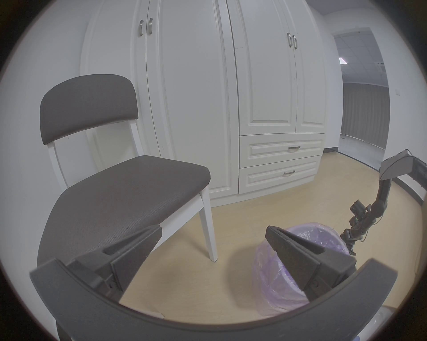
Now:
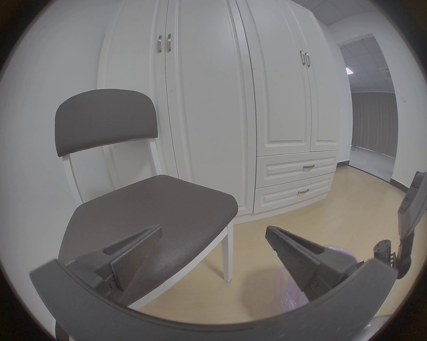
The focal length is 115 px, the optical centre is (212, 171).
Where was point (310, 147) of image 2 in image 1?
[296, 128]
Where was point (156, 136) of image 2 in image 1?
[137, 117]
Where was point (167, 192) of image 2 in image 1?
[144, 168]
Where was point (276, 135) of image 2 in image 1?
[260, 115]
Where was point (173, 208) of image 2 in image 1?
[147, 180]
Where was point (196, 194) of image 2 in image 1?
[171, 167]
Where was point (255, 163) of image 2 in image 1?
[238, 143]
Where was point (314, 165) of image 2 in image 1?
[300, 146]
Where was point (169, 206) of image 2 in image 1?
[143, 179]
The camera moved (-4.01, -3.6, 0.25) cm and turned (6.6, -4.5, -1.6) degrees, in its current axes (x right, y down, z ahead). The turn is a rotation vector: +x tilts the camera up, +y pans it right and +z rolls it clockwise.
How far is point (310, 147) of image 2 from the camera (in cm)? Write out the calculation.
Same point in image 1: (296, 128)
Lens distortion: too large to triangulate
Depth by eye ≈ 58.3 cm
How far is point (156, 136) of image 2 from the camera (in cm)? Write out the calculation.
Same point in image 1: (137, 117)
Lens distortion: too large to triangulate
Depth by eye ≈ 43.9 cm
